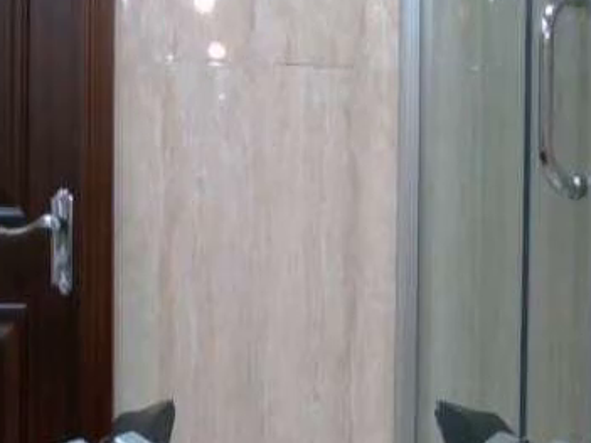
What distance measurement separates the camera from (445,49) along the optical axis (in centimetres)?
97.3

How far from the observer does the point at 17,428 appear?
1.030 meters

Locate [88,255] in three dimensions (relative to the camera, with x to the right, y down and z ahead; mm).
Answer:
(-360, 44, 933)

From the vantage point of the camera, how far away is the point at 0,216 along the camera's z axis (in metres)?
1.026

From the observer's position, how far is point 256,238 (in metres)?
0.987

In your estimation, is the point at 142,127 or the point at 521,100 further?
the point at 142,127

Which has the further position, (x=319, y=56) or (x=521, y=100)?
(x=319, y=56)

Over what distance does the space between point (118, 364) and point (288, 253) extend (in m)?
0.337

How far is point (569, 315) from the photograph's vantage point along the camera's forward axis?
59.3 centimetres

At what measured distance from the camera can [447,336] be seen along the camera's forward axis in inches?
38.31

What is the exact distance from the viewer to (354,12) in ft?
3.327

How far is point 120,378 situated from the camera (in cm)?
95.6

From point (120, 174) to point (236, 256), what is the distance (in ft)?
0.762

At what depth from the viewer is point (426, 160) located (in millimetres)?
992

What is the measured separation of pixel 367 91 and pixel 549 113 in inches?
17.60

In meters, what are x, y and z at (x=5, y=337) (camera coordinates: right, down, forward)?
(-0.559, 0.168, 1.027)

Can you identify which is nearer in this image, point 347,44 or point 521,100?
point 521,100

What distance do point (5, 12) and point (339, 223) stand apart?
700 mm

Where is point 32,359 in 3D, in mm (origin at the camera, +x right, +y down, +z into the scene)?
(-509, 200, 1033)

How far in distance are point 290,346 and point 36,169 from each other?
54.8cm

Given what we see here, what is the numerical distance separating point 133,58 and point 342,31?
377 millimetres
